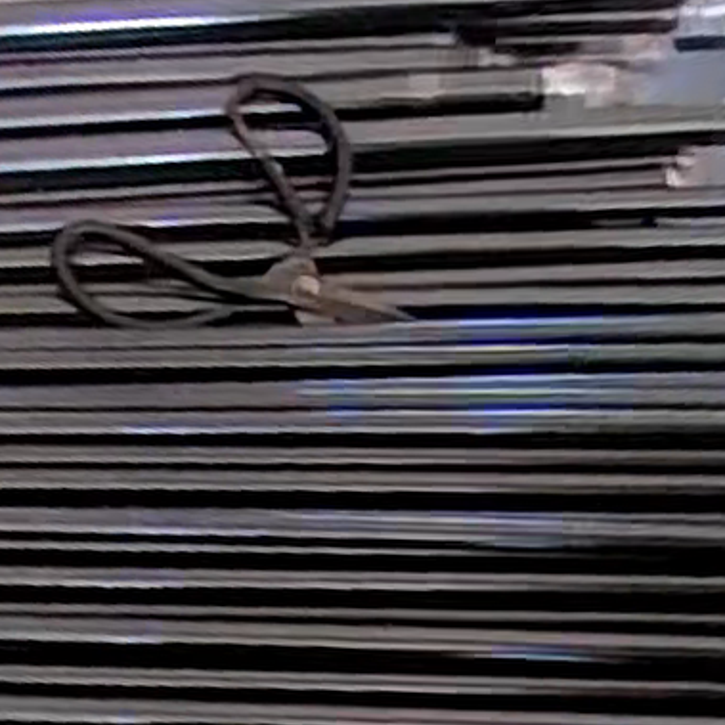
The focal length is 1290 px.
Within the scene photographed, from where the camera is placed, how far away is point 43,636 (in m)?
0.463

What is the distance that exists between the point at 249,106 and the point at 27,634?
12.67 inches

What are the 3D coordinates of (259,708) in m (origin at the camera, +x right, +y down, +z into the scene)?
(-0.038, 0.126, 0.466)

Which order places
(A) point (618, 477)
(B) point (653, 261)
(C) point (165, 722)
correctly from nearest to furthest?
(C) point (165, 722)
(A) point (618, 477)
(B) point (653, 261)

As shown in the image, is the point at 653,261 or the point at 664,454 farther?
the point at 653,261

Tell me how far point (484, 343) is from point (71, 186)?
0.222m

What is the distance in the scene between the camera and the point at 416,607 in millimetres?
494

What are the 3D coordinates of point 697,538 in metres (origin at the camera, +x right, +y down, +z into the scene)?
(0.129, 0.068, 0.518)

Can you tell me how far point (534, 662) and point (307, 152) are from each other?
0.982ft

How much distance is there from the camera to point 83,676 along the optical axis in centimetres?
46.2

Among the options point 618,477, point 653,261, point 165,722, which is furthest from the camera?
point 653,261

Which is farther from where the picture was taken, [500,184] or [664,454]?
[500,184]

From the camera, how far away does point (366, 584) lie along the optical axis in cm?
49.5

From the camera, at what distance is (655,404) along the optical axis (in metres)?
0.551

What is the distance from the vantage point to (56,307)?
0.606 meters

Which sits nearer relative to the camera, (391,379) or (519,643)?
(519,643)

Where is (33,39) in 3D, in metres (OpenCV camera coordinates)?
(-0.174, -0.172, 0.669)

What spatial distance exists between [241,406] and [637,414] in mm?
162

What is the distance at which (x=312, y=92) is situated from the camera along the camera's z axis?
0.682 m

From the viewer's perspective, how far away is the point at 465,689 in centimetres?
47.7

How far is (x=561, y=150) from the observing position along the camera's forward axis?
69.7 cm

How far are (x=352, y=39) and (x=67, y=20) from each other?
0.511 feet

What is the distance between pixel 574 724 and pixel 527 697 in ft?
0.062
